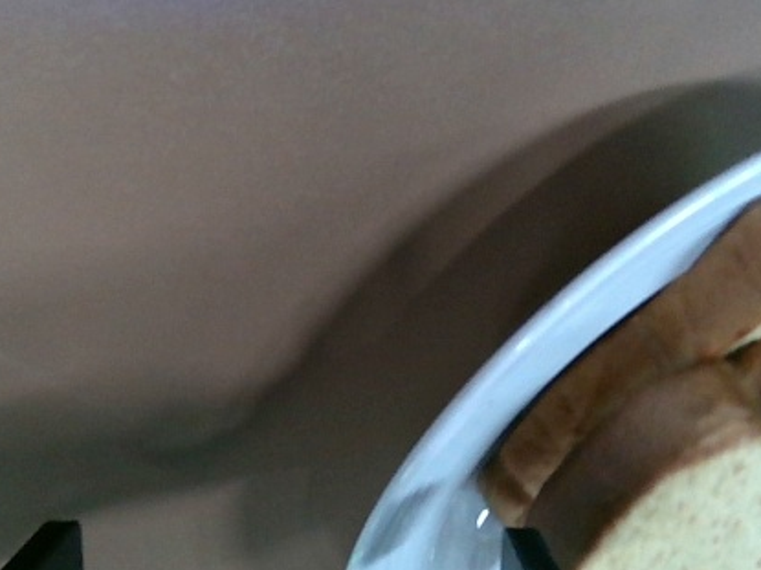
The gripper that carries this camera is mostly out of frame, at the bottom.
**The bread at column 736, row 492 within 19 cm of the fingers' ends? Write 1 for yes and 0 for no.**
1

